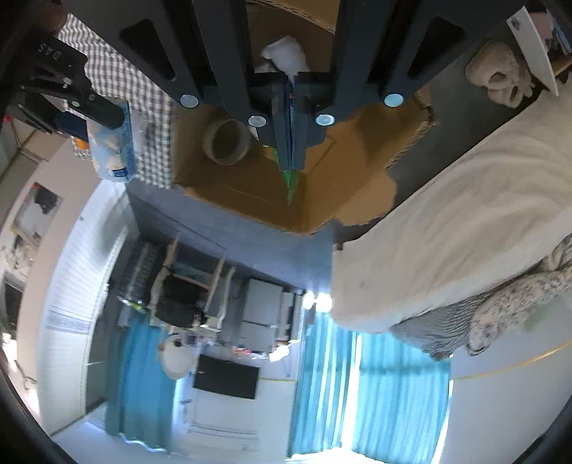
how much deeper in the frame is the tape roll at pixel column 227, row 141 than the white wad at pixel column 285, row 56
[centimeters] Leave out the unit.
15.5
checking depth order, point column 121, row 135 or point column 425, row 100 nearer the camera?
point column 121, row 135
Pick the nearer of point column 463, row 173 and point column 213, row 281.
point column 463, row 173
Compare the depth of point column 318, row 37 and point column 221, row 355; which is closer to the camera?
point column 318, row 37
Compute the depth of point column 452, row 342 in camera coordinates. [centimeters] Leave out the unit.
87.5
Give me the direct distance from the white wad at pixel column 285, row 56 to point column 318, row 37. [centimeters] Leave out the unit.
6.5
